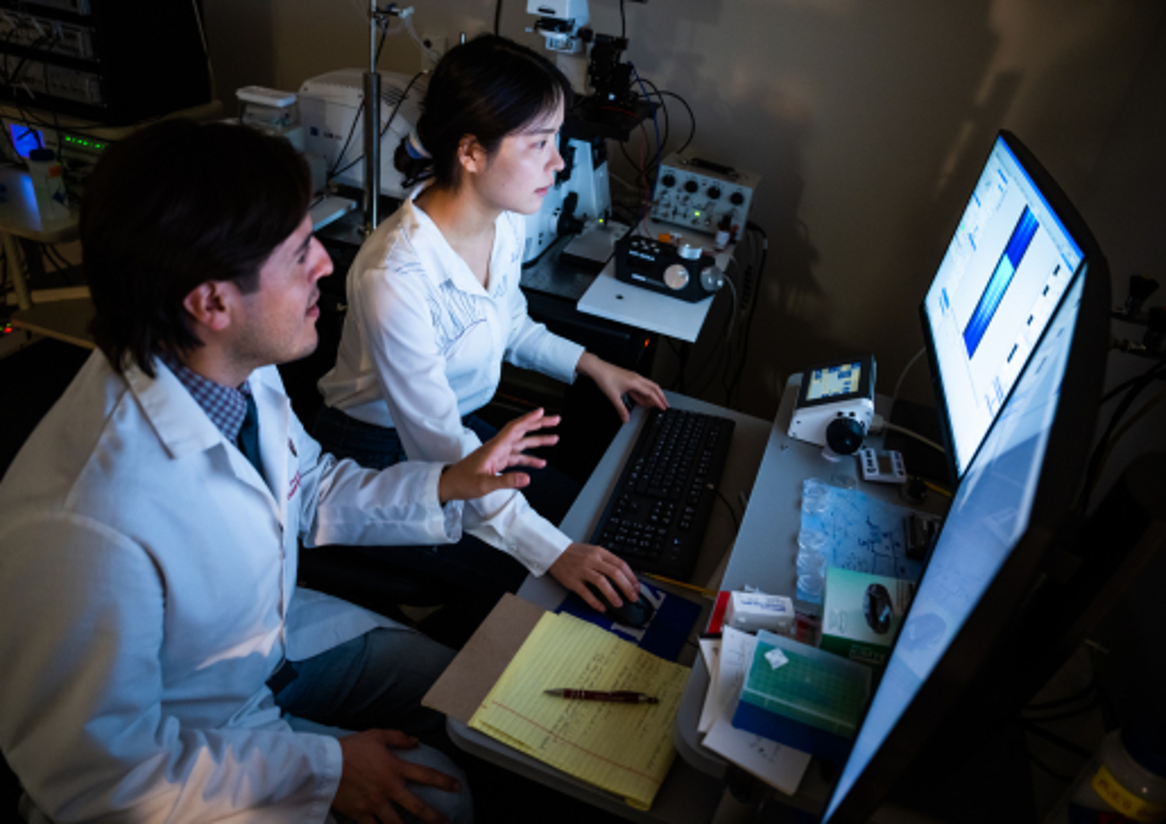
Of the computer monitor @ [995, 290] and the notebook page @ [587, 725], the one in front from the camera's view is the notebook page.
The actual distance between the black keyboard @ [666, 492] and the notebook page @ [587, 725] is close to 42cm.
From where the picture was taken, the black keyboard @ [666, 492] is about 143cm away.
The physical width of the notebook page @ [587, 725] comes out to 20cm.
